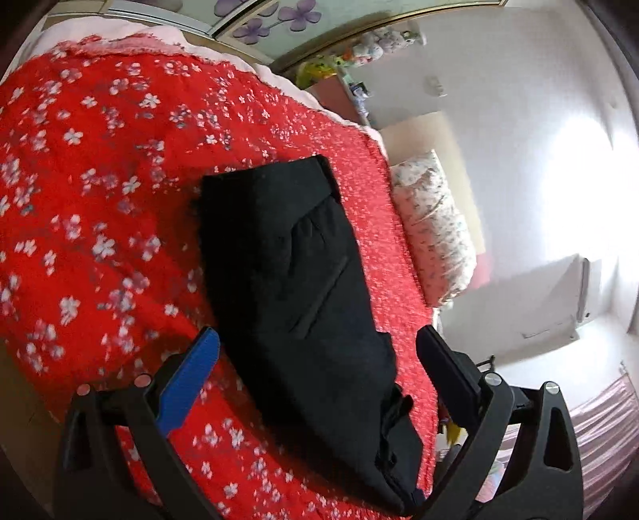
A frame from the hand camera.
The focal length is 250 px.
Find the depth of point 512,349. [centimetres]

about 202 centimetres

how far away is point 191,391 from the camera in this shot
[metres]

about 0.08 metres

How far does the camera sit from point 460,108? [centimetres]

about 140 centimetres

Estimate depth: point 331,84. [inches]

about 52 inches

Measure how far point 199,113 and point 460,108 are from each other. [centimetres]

about 205 centimetres

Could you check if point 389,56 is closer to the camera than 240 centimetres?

yes

